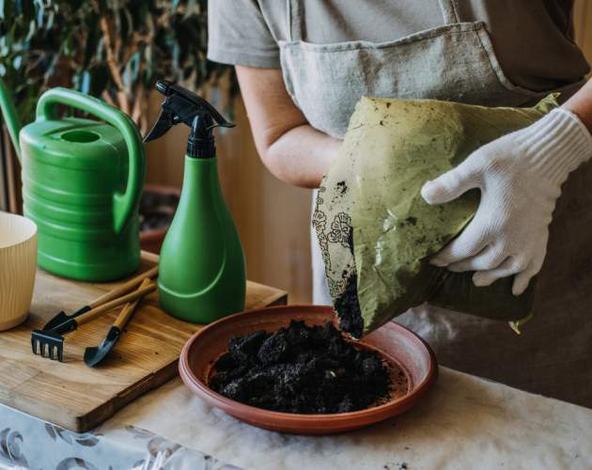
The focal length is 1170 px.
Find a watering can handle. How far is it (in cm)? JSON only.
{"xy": [125, 131], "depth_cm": 146.9}
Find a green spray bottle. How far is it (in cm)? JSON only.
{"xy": [198, 221], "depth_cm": 139.5}
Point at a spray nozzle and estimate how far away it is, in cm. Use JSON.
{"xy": [190, 117], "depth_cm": 138.2}
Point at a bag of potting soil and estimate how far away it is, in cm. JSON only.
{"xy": [401, 219], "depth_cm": 117.5}
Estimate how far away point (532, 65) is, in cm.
145.3
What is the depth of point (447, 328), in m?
1.51
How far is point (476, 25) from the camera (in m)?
1.40
